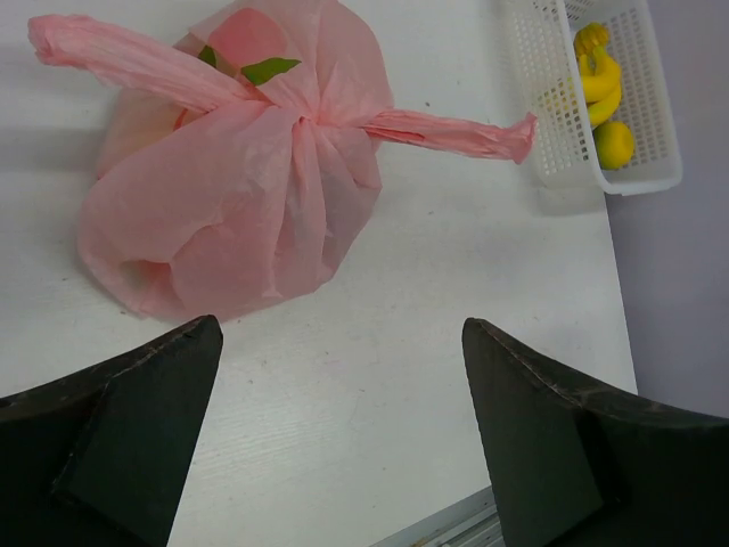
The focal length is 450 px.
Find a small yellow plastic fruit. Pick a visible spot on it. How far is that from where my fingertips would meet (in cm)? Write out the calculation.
Where the fingertips would meet: at (343, 326), depth ≈ 14.9 cm
Small yellow plastic fruit: at (613, 137), depth ≈ 69.9 cm
Ahead = object depth - fingertip depth = 69.9 - 14.9 = 55.0 cm
Right of the fingertips ≈ 40.5 cm
Down from the fingertips ≈ -23.5 cm
Total distance = √(ahead² + right² + down²) = √(55.0² + 40.5² + (-23.5)²) = 72.2 cm
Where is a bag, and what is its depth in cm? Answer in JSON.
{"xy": [229, 204], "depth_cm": 27.6}
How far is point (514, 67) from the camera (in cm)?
67.4
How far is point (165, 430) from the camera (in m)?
0.111
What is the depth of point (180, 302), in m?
0.349
